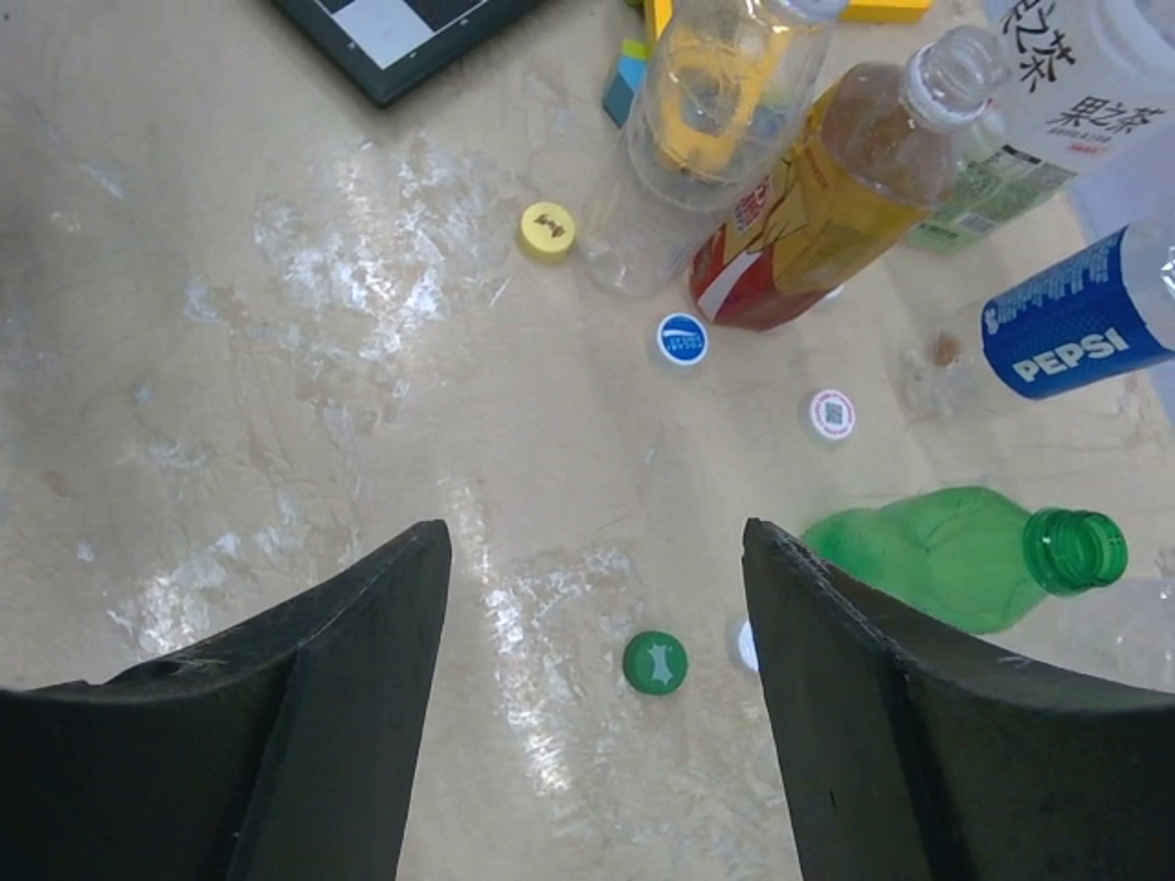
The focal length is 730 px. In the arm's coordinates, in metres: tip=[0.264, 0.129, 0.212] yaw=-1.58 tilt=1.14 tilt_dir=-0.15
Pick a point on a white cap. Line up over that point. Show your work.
White cap: pixel (830, 408)
Spot straight below the gripper: (472, 588)
Offset right in the image ≈ 0.191 m
Offset up in the image ≈ 0.102 m
Image right, in the arm's axes = (cos(yaw), sin(yaw)) = (cos(-1.58), sin(-1.58)) = (-0.009, -1.000)
Image up, in the arm's axes = (-sin(yaw), cos(yaw)) = (1.000, -0.009)
Move = offset right × image right + offset up × image up = 0.191 × (-0.009, -1.000) + 0.102 × (1.000, -0.009) = (0.100, -0.192) m
New position = tip + move = (0.264, 0.129) + (0.100, -0.192) = (0.364, -0.063) m
Distance to move = √(0.100² + (-0.192)²) = 0.216 m
Already lined up (within 0.02 m)? 0.216 ≥ 0.02, so no
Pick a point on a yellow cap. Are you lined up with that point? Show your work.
Yellow cap: pixel (544, 228)
Spot straight below the gripper: (472, 588)
Offset right in the image ≈ 0.026 m
Offset up in the image ≈ 0.182 m
Image right, in the arm's axes = (cos(yaw), sin(yaw)) = (cos(-1.58), sin(-1.58)) = (-0.009, -1.000)
Image up, in the arm's axes = (-sin(yaw), cos(yaw)) = (1.000, -0.009)
Move = offset right × image right + offset up × image up = 0.026 × (-0.009, -1.000) + 0.182 × (1.000, -0.009) = (0.182, -0.028) m
New position = tip + move = (0.264, 0.129) + (0.182, -0.028) = (0.446, 0.101) m
Distance to move = √(0.182² + (-0.028)²) = 0.184 m
Lined up (within 0.02 m)? 0.184 ≥ 0.02, so no
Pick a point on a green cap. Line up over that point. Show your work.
Green cap: pixel (654, 656)
Spot straight below the gripper: (472, 588)
Offset right in the image ≈ 0.085 m
Offset up in the image ≈ -0.030 m
Image right, in the arm's axes = (cos(yaw), sin(yaw)) = (cos(-1.58), sin(-1.58)) = (-0.009, -1.000)
Image up, in the arm's axes = (-sin(yaw), cos(yaw)) = (1.000, -0.009)
Move = offset right × image right + offset up × image up = 0.085 × (-0.009, -1.000) + (-0.030) × (1.000, -0.009) = (-0.031, -0.085) m
New position = tip + move = (0.264, 0.129) + (-0.031, -0.085) = (0.233, 0.044) m
Distance to move = √((-0.031)² + (-0.085)²) = 0.090 m
Already lined up (within 0.02 m)? 0.090 ≥ 0.02, so no
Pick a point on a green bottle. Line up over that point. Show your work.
Green bottle: pixel (961, 551)
Spot straight below the gripper: (472, 588)
Offset right in the image ≈ 0.176 m
Offset up in the image ≈ 0.012 m
Image right, in the arm's axes = (cos(yaw), sin(yaw)) = (cos(-1.58), sin(-1.58)) = (-0.009, -1.000)
Image up, in the arm's axes = (-sin(yaw), cos(yaw)) = (1.000, -0.009)
Move = offset right × image right + offset up × image up = 0.176 × (-0.009, -1.000) + 0.012 × (1.000, -0.009) = (0.010, -0.176) m
New position = tip + move = (0.264, 0.129) + (0.010, -0.176) = (0.274, -0.047) m
Distance to move = √(0.010² + (-0.176)²) = 0.176 m
Already lined up (within 0.02 m)? 0.176 ≥ 0.02, so no
